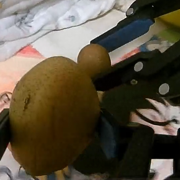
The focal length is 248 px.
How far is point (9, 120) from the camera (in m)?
0.137
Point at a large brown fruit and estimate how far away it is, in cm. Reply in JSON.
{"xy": [54, 116], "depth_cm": 12.6}
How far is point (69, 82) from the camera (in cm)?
13.6
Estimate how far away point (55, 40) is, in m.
0.338
